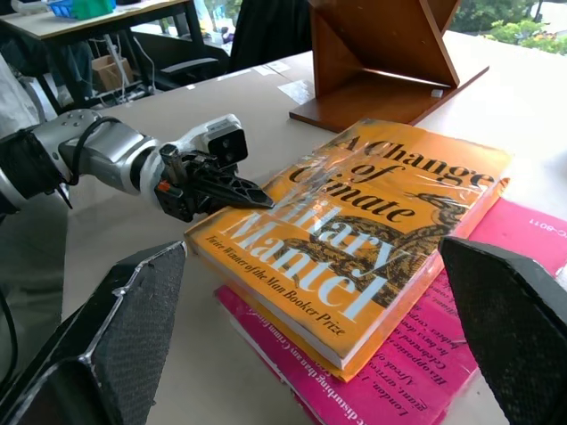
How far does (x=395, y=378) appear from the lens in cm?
18.7

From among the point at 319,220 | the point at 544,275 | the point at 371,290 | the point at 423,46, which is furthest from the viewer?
the point at 423,46

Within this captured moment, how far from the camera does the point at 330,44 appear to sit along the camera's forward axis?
510 millimetres

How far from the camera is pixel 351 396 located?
18.6 cm

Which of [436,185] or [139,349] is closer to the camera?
[139,349]

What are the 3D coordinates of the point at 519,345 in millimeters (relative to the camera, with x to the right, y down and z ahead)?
(46, 26, 67)

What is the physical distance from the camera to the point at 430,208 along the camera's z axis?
0.775 ft

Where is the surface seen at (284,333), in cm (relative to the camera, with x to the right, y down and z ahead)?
(0.1, 7.5, 21.6)

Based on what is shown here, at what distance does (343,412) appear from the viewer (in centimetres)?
18.1

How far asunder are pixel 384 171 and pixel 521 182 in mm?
145

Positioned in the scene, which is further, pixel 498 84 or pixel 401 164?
pixel 498 84

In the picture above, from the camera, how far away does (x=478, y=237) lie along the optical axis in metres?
0.24

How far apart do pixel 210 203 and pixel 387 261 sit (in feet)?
0.51

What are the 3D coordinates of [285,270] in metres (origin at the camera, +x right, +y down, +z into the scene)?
(0.001, 0.036, 0.219)

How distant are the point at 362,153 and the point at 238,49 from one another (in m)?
0.83

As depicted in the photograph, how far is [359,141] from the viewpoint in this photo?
32.1cm

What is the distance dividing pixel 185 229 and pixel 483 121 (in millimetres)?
369

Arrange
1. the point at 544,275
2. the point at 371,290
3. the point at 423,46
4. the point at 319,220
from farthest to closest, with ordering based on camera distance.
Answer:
the point at 423,46 → the point at 319,220 → the point at 371,290 → the point at 544,275

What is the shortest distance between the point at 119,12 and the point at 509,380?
162.0cm

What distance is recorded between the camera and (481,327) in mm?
80

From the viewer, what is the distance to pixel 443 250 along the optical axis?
10.1cm

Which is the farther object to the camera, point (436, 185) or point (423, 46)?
point (423, 46)

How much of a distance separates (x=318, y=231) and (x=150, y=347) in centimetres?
17.6
